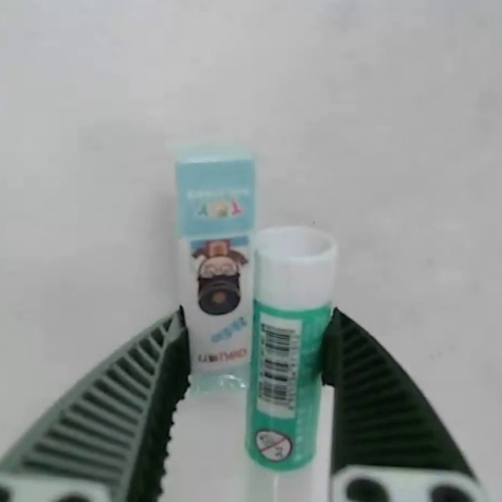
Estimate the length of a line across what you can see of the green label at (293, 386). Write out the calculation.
Real size ~ 1.8 cm
Edge pixels: (249, 383), (320, 388)
Size in pixels = sqrt((320 - 249)**2 + (388 - 383)**2) = 71 px
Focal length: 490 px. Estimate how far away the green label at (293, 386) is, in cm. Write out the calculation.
Distance = focal length * real size / size in pixels = 490 * 1.8 / 71 = 12.4 cm
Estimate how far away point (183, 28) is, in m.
0.13
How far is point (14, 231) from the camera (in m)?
0.15
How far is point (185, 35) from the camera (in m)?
0.13
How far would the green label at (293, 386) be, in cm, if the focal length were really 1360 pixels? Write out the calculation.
Distance = focal length * real size / size in pixels = 1360 * 1.8 / 71 = 34.5 cm
